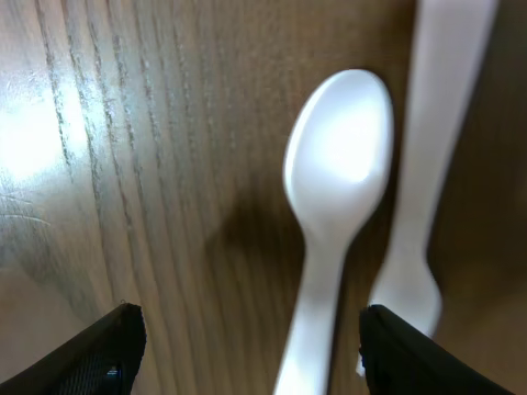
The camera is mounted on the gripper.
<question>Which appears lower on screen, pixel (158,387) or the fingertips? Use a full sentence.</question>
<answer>In the photo, pixel (158,387) appears lower than the fingertips.</answer>
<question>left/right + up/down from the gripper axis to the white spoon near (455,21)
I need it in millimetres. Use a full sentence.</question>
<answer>The sideways and vertical offset from the gripper's axis to the white spoon near (455,21) is 66 mm right and 73 mm up.</answer>
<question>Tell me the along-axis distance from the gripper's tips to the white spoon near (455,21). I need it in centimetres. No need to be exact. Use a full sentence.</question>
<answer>Moving straight along its axis, the tool tip reaches the level of the white spoon near (455,21) after 5 cm.</answer>
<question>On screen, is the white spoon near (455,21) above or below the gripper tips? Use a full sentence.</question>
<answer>The white spoon near (455,21) appears above the gripper tips in the image.</answer>
